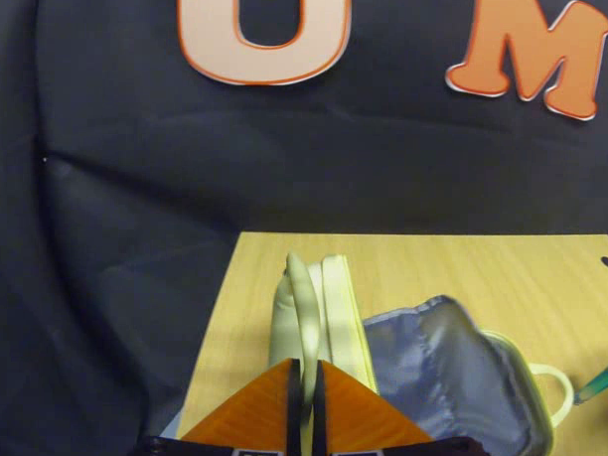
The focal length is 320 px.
Which of the surface at x=346, y=440 and the surface at x=315, y=398 is at the front, depth-wise? surface at x=346, y=440
How far from the surface at x=315, y=398 is the surface at x=154, y=450? Give it in inches. Number only. 2.7
distance camera the surface at x=154, y=450
Give it in inches. Number only. 2.4
I want the depth gap: how far behind the surface at x=375, y=430 is the surface at x=335, y=396? Give it in inches. Number only. 1.0
depth from camera for the surface at x=154, y=445
Give it in inches. Number only. 2.5
